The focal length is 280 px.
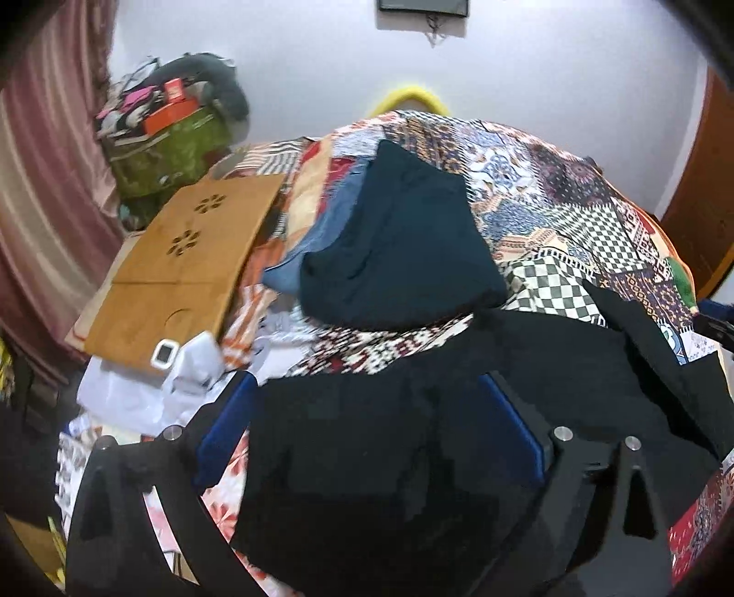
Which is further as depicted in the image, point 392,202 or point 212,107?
point 212,107

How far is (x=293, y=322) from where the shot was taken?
33.8 cm

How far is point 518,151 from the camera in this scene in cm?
56.8

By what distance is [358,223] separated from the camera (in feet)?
1.256

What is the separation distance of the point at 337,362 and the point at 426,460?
15.1 cm

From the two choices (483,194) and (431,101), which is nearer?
(483,194)

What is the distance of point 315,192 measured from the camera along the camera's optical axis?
19.65 inches

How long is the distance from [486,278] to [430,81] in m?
1.257

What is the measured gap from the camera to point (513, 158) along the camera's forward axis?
1.835ft

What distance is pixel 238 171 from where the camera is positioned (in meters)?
0.693

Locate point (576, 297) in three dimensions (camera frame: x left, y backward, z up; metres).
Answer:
(-0.247, -0.269, -0.001)

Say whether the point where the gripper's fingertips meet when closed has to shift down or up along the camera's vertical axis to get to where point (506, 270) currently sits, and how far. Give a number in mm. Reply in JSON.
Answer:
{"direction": "up", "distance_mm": 67}

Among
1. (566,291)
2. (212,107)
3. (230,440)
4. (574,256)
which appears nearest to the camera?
(230,440)

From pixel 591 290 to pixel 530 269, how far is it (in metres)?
0.092

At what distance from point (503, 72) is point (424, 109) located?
0.480 m

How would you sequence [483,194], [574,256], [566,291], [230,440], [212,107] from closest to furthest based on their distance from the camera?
[230,440] < [566,291] < [574,256] < [483,194] < [212,107]

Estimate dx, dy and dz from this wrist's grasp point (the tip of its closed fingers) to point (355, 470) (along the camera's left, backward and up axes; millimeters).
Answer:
(9, -50, -94)

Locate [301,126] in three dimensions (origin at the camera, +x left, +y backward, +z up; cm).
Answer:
(35.2, -126.6, 89.6)

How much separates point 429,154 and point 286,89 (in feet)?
3.482

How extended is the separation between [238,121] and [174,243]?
117.0 cm

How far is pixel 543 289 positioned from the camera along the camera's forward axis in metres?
0.287

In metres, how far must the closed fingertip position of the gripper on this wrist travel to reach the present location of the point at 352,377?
0.120

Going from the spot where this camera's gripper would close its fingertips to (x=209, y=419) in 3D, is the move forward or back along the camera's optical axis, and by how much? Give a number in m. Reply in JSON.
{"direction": "back", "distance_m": 0.057}

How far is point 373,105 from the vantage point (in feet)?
3.852

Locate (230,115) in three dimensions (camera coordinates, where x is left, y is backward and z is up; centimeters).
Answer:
(71.7, -112.4, 93.9)

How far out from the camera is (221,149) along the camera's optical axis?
3.950 feet
